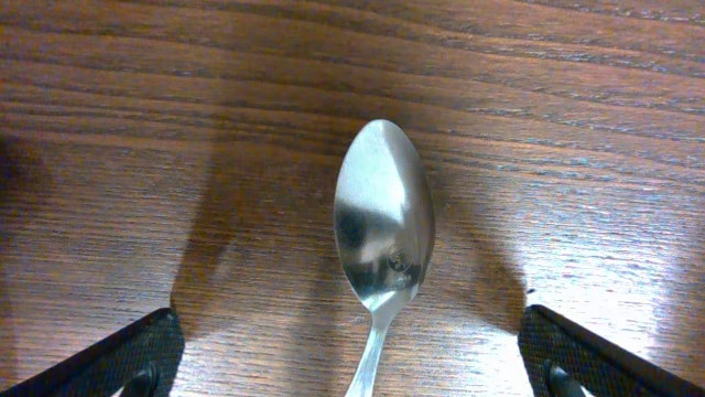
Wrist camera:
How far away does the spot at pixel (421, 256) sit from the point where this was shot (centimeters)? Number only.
8.8

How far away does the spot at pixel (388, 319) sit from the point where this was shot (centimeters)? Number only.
9.6

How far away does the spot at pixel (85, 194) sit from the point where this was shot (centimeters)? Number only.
8.7

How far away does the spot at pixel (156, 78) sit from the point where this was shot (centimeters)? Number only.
8.1

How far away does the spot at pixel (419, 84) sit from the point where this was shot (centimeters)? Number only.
8.2

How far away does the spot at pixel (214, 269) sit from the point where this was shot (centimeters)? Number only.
9.3

